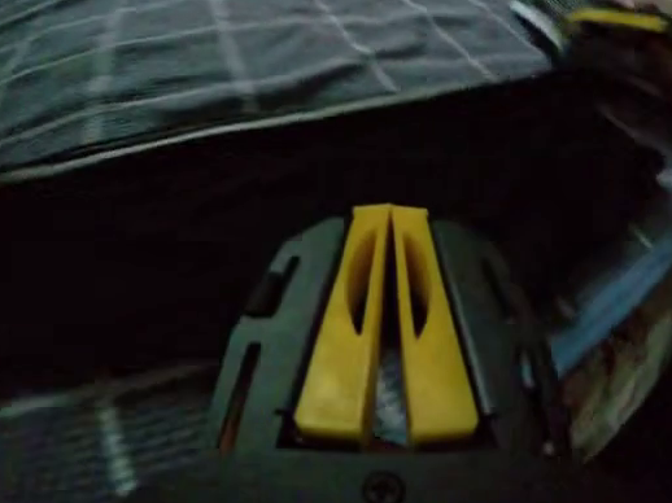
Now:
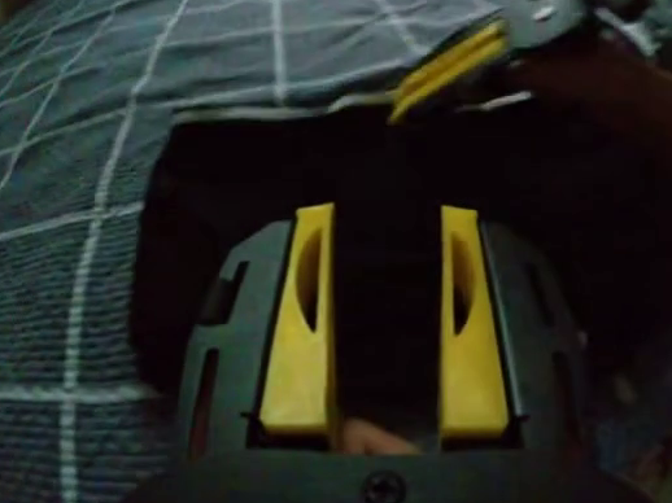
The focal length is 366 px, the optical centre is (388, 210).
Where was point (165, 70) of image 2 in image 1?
[120, 70]
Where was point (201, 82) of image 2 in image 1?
[160, 81]
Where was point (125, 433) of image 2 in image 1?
[170, 414]
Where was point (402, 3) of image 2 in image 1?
[336, 1]
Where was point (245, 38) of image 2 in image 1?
[193, 37]
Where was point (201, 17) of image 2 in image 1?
[142, 16]
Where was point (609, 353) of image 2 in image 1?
[550, 281]
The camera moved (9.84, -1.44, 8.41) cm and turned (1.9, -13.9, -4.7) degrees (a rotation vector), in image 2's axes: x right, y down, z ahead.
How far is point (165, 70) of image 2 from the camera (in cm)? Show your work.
Same point in image 1: (120, 70)
Lens distortion: too large to triangulate
Depth ≈ 67.3 cm
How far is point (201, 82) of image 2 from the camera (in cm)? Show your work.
Same point in image 1: (160, 81)
Lens distortion: too large to triangulate
Depth ≈ 65.1 cm
